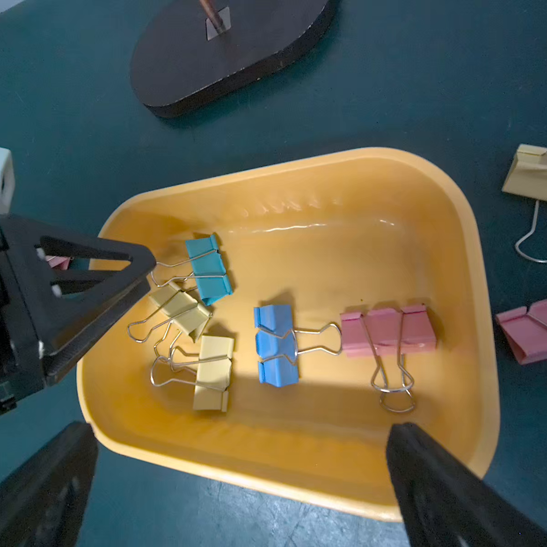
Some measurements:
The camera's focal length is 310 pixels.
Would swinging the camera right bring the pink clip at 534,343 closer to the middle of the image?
yes
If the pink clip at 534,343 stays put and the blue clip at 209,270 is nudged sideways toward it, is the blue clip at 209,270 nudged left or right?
right
